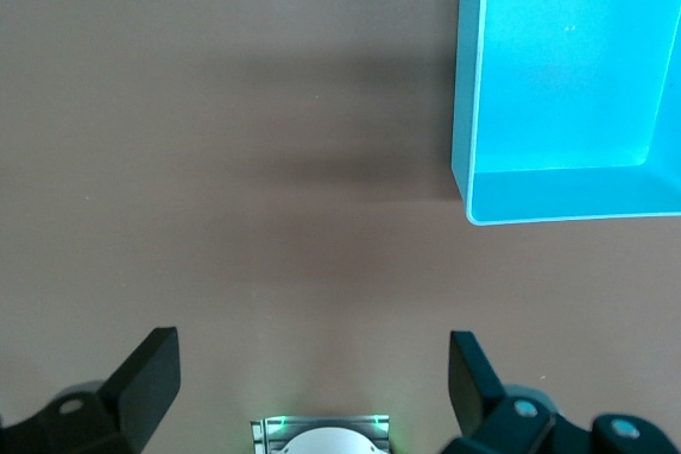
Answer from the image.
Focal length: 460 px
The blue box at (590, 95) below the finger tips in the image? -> No.
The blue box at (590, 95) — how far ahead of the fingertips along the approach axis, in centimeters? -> 32.8 centimeters.
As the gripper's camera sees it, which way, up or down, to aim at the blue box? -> Up.
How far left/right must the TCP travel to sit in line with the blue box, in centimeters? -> 26.7 centimeters right.
